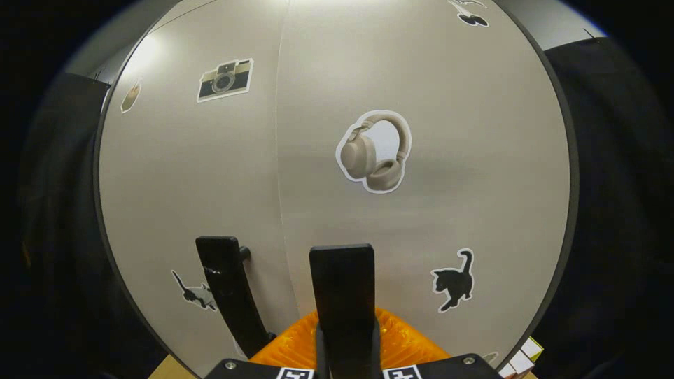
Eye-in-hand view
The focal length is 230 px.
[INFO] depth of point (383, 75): 13.2 centimeters.
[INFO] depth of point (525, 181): 12.9 centimeters.
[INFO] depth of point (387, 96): 13.2 centimeters.
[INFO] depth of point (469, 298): 13.5 centimeters.
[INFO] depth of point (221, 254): 11.6 centimeters.
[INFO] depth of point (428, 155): 13.3 centimeters.
